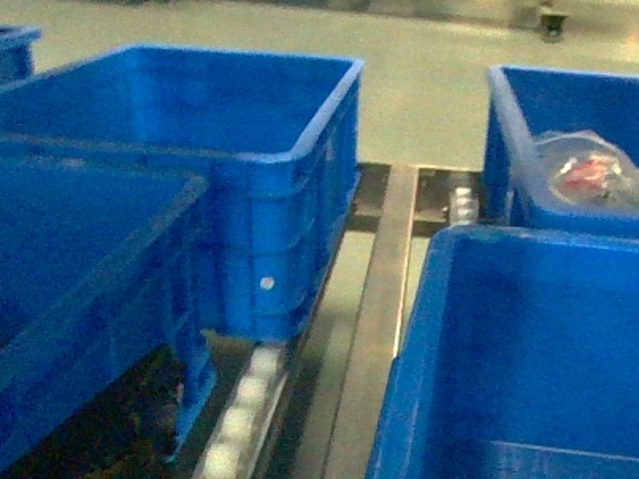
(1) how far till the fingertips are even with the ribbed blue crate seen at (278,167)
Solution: 35.1 cm.
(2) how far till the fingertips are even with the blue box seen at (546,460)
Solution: 21.4 cm.
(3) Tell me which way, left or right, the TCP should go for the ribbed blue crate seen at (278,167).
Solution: Left.
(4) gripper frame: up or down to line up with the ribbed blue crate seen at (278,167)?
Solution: Down.
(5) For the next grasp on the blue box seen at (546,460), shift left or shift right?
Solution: Right.
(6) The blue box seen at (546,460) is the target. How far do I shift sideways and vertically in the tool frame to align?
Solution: Right: 9.3 cm; down: 28.3 cm.
